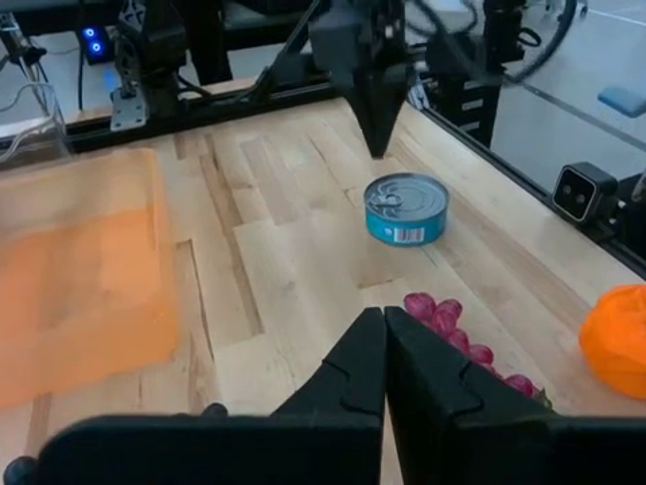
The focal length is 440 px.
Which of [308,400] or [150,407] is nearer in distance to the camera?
[308,400]

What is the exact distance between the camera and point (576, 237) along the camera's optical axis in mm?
410

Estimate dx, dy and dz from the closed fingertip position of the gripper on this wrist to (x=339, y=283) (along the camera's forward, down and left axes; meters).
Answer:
(0.286, 0.017, 0.000)

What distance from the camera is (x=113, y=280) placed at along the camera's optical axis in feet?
1.408

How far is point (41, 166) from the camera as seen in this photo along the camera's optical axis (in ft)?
2.047

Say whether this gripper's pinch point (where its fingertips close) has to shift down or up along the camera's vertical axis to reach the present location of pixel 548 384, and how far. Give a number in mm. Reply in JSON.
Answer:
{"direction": "down", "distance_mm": 80}

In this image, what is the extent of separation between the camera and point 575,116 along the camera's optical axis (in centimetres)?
246.8

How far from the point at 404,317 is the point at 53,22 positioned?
41.69 inches

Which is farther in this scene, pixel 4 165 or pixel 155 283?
pixel 4 165

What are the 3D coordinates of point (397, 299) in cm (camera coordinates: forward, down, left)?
(37.4, 4.9, -6.5)

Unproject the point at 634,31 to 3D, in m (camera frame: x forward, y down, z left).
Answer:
(2.773, -1.397, -2.065)

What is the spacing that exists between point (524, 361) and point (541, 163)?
2.088 m

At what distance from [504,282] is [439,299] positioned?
6.2 cm

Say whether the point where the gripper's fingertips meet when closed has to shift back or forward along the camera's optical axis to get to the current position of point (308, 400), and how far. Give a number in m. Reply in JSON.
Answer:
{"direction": "back", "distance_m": 0.047}

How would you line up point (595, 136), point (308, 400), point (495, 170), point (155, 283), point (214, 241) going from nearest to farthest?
1. point (308, 400)
2. point (155, 283)
3. point (214, 241)
4. point (495, 170)
5. point (595, 136)

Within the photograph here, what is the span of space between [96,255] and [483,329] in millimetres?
387

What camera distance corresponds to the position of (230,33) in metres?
0.942

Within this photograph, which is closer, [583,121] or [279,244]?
[279,244]

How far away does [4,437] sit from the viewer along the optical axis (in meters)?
0.312

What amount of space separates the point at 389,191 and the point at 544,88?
2922 millimetres

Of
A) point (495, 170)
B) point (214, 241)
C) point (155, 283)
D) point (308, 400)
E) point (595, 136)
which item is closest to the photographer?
point (308, 400)

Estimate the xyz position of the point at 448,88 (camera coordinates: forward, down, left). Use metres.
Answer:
(0.780, -0.279, -0.229)

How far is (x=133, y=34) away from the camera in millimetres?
574

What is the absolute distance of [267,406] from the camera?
1.015ft

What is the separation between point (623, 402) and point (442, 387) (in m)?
0.297

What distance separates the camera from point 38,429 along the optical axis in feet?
1.030

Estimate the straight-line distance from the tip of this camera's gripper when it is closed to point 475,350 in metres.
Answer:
0.197
